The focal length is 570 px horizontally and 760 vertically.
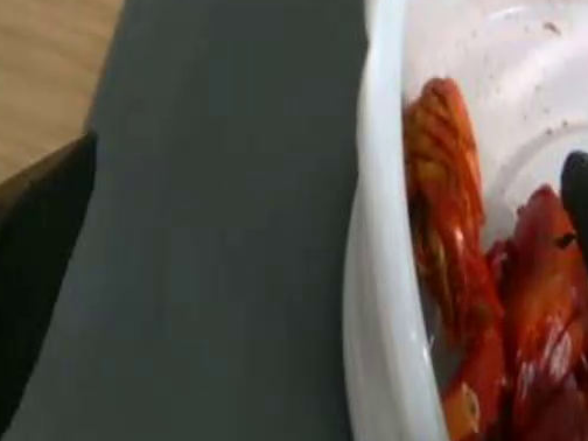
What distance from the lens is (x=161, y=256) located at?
0.566 feet

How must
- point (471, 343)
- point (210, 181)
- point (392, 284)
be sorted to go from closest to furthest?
point (392, 284) < point (471, 343) < point (210, 181)

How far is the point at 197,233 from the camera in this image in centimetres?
17.6

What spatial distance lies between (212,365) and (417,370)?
3.67 inches

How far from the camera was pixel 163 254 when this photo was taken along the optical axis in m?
0.17

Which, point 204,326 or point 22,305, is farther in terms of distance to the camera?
point 204,326

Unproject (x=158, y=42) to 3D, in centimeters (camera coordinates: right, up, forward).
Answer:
(-4.6, 4.6, 18.9)

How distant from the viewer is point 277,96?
19.3cm

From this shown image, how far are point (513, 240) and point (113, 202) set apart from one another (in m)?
0.12

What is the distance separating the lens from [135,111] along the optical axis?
182 mm

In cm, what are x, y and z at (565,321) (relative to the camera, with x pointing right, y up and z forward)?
(6.9, -1.9, 14.7)

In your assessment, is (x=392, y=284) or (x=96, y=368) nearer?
(x=392, y=284)

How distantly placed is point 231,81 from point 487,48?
89mm

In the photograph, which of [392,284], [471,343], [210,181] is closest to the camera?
[392,284]

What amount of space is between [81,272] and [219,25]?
0.08 metres

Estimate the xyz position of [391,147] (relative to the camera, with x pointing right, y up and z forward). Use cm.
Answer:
(1.6, 0.9, 9.1)

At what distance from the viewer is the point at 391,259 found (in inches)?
3.45

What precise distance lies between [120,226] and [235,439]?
0.06 meters

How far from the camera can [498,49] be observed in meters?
0.20

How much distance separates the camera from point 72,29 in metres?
0.19

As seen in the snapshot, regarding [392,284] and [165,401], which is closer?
[392,284]

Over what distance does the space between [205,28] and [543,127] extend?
0.12 meters

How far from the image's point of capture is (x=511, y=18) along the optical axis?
0.657 ft
